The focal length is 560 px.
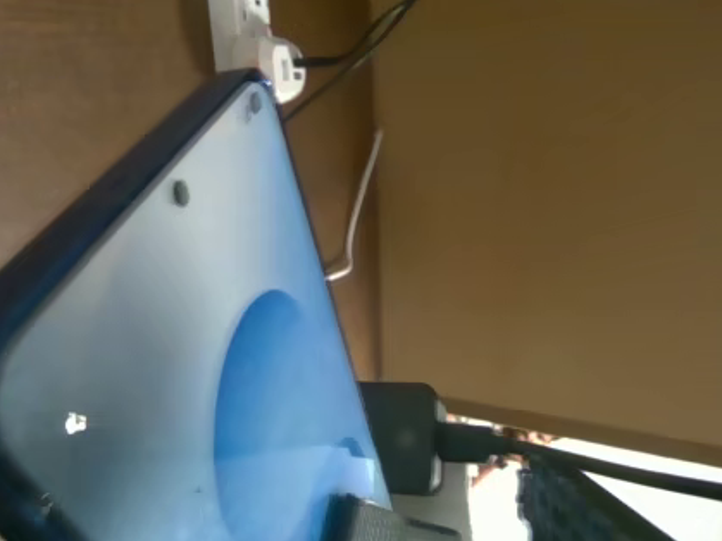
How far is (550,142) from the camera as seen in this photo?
29.27 inches

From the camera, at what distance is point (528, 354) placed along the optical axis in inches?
33.30

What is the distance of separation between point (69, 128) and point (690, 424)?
2.776ft

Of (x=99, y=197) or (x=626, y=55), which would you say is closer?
(x=99, y=197)

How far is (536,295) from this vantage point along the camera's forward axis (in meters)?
0.81

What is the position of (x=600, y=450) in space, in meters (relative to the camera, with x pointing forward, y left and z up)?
(0.845, -0.367, -0.276)

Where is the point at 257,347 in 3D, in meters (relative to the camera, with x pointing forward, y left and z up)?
(0.091, 0.017, -0.012)

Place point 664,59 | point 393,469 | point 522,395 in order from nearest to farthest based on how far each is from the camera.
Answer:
point 393,469
point 664,59
point 522,395

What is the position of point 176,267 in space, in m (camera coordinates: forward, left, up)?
(0.069, 0.023, 0.000)

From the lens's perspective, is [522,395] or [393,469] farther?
[522,395]

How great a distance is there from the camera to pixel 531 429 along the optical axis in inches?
34.62

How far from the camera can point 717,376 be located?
754mm

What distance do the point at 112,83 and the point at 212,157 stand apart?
12.68 inches

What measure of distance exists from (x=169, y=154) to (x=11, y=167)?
0.898 ft

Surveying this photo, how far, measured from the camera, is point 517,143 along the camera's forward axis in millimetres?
760

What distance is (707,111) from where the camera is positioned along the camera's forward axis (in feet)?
2.19

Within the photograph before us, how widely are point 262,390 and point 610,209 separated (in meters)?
0.74

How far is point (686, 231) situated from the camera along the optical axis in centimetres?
71.4

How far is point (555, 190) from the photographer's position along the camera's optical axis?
2.488 ft

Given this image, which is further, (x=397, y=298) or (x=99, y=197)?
(x=397, y=298)

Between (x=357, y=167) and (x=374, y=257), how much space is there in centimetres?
16.0

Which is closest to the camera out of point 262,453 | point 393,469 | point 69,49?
point 262,453

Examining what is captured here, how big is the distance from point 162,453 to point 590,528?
53 millimetres
